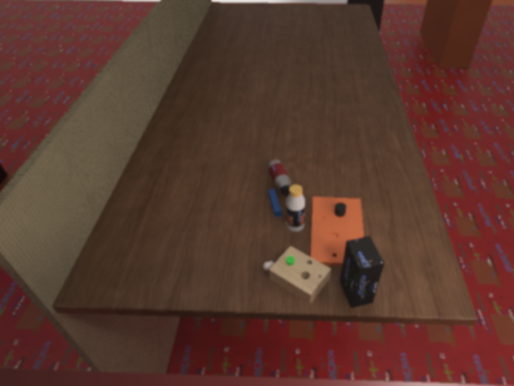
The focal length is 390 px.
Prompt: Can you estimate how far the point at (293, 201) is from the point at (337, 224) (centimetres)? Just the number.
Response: 14.4

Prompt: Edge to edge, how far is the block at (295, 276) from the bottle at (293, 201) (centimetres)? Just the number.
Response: 7.7

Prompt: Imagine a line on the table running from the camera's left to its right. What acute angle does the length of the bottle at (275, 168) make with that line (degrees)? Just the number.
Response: 75

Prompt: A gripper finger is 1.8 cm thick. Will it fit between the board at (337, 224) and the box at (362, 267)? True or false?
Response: True

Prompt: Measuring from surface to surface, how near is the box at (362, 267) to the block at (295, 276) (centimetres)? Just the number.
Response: 2.3

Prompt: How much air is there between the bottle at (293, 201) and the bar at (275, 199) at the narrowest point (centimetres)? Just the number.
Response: 2.5

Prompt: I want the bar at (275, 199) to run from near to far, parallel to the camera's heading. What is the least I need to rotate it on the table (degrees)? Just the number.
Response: 7

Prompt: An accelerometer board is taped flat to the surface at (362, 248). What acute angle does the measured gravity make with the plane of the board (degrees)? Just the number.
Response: 90

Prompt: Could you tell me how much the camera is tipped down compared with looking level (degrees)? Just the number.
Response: 43

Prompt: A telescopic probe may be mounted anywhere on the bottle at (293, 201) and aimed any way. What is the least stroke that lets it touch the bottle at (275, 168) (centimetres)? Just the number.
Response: 8.0

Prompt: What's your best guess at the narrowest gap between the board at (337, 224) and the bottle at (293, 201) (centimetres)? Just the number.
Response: 2.1

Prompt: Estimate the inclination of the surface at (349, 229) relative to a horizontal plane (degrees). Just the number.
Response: 0

